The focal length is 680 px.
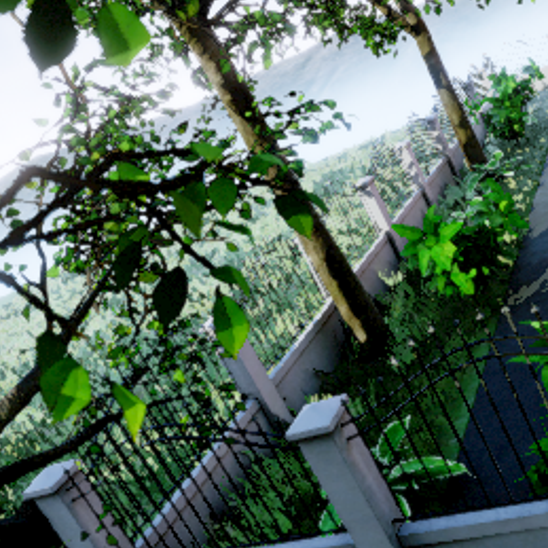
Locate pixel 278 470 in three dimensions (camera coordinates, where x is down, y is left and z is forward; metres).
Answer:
(2.74, -0.16, 9.89)

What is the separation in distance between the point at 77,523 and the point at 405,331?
650 centimetres

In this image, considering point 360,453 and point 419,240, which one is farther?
point 419,240

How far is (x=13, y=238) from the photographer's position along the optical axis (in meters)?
0.89

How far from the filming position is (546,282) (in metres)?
11.8

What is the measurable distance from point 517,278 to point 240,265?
14267mm

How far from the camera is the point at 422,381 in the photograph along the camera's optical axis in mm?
10664

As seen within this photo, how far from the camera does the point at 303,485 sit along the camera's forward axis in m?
9.47

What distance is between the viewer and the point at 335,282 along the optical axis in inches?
465

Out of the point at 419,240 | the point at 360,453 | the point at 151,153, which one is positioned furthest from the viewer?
the point at 419,240

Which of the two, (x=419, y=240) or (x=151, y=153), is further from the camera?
(x=419, y=240)

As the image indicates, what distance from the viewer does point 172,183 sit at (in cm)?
75

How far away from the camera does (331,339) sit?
1259cm

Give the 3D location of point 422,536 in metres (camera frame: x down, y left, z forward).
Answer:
(2.26, -1.31, 5.83)

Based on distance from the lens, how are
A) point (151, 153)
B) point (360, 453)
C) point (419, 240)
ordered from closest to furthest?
point (151, 153), point (360, 453), point (419, 240)

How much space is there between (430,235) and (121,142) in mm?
8422

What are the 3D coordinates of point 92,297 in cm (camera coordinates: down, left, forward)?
(9, 74, 321)

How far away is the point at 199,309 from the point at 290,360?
10.3 meters

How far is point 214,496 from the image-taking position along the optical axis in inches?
368

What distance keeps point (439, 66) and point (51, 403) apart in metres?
19.8

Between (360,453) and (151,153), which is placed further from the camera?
(360,453)

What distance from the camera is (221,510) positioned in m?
9.37

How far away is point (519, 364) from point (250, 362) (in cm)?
402
